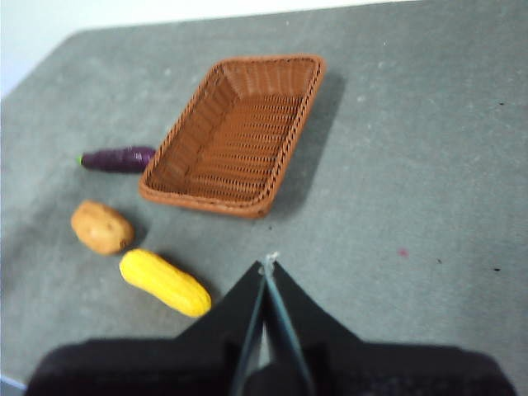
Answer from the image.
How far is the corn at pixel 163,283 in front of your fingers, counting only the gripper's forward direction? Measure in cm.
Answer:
23.2 centimeters.
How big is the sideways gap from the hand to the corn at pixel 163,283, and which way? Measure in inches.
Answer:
Left 4.6 inches.
